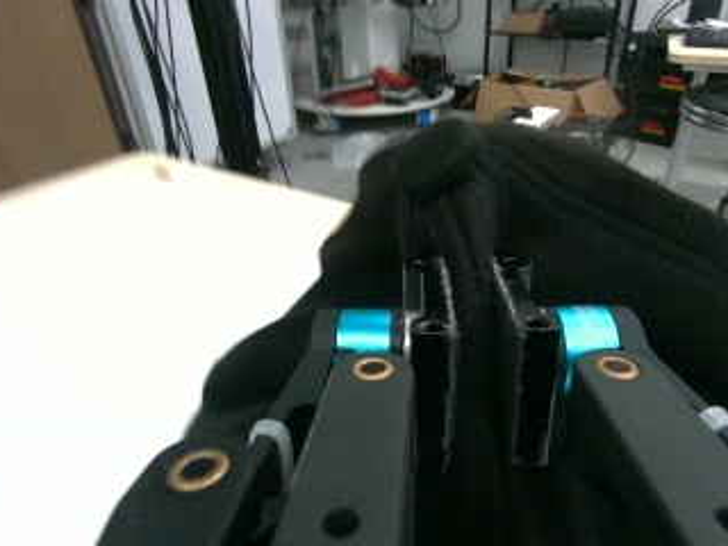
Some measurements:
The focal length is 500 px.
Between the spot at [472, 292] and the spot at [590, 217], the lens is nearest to the spot at [472, 292].
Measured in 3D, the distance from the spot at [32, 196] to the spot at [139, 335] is 33.8 cm.
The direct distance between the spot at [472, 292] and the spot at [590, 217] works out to 4.6 cm.
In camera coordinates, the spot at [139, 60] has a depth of 180.3 cm.
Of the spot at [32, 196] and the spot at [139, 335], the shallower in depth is the spot at [139, 335].
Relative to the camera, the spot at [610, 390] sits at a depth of 6.2 cm.
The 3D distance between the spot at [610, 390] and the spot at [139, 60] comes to 206.5 cm.
